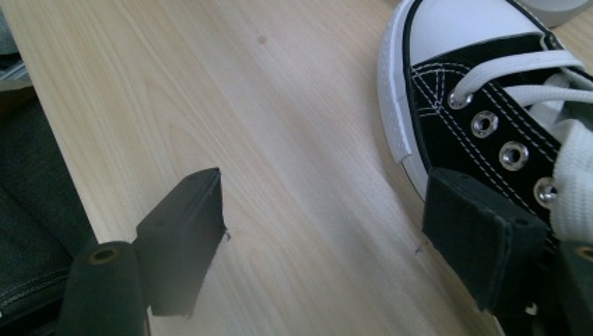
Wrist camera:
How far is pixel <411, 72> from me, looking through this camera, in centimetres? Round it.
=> 14 centimetres.
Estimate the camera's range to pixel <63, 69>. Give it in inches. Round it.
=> 9 inches.
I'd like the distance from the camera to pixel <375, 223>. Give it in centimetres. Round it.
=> 16 centimetres.
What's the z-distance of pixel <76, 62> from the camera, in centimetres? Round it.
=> 22 centimetres.
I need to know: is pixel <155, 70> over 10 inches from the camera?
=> No.
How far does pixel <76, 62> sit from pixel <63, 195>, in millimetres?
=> 141 millimetres.
